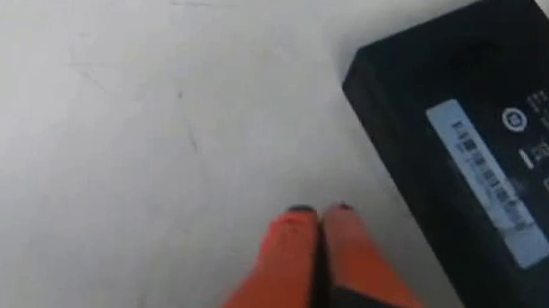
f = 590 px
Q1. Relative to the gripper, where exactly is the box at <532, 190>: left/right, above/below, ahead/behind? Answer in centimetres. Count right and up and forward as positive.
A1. (4.7, 0.4, 1.6)

